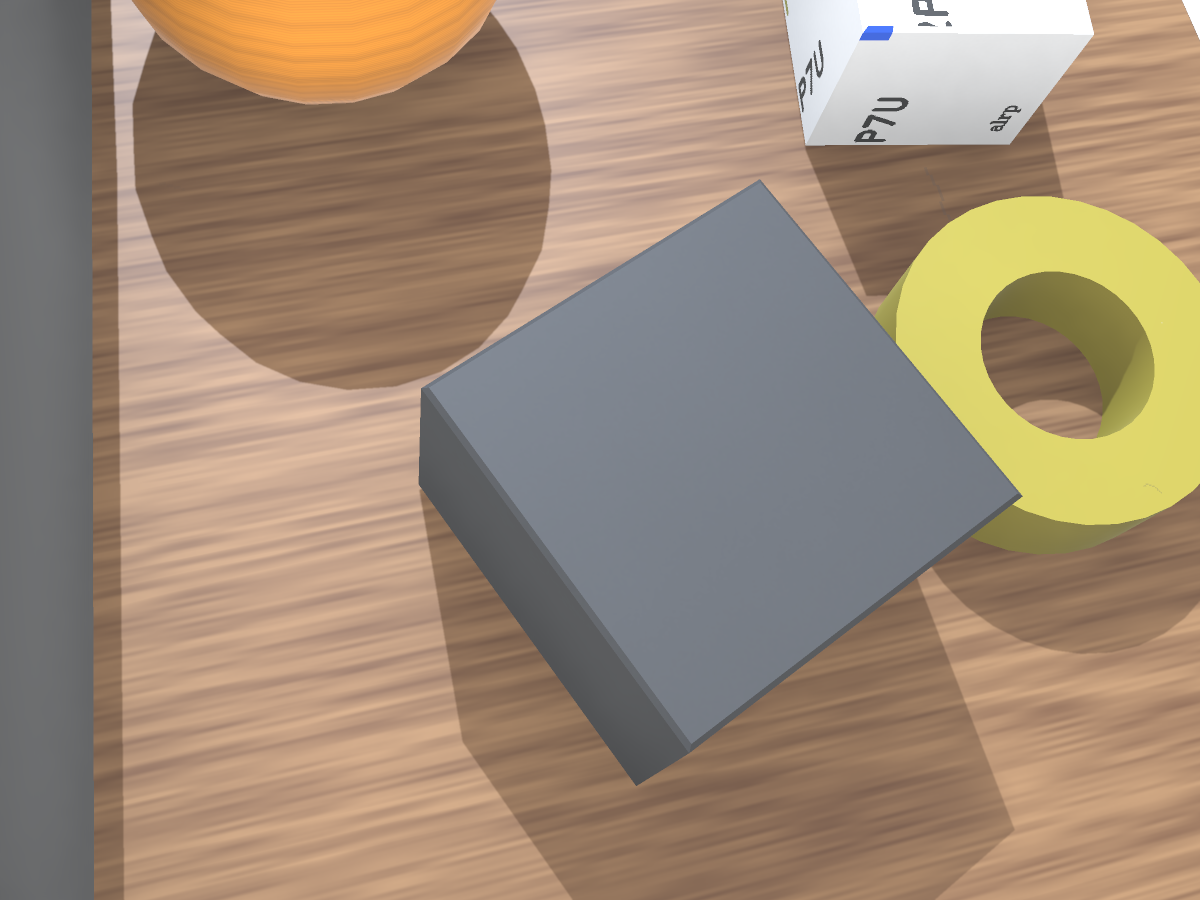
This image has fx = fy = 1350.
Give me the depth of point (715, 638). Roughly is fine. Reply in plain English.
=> Along the camera's viewing axis, point (715, 638) is 0.18 metres out.
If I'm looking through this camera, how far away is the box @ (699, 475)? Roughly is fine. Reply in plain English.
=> From where the picture was taken, the box @ (699, 475) is about 0.19 metres away.
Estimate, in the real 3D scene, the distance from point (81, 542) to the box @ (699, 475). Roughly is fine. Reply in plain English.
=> A straight line from point (81, 542) to the box @ (699, 475) would be 0.10 metres long.
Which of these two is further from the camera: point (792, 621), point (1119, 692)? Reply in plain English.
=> For point (792, 621) versus point (1119, 692), the deeper object is point (1119, 692).
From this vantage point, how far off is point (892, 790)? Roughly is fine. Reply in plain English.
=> The z-distance from the camera to point (892, 790) is 0.23 metres.
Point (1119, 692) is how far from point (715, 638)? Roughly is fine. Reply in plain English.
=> In the real scene, point (715, 638) and point (1119, 692) are separated by 0.09 metres, point to point.
